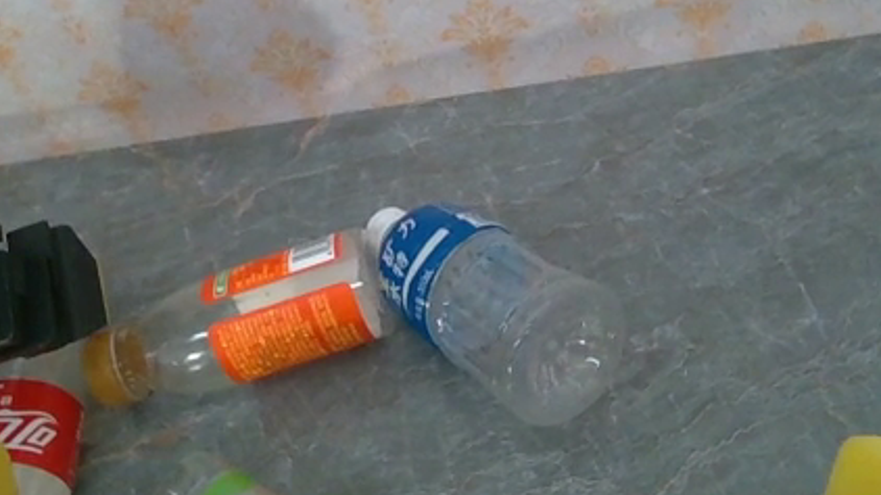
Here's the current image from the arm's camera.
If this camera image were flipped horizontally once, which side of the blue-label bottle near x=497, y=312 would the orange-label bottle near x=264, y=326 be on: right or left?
right
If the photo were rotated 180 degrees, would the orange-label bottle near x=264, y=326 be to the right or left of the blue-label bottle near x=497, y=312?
right
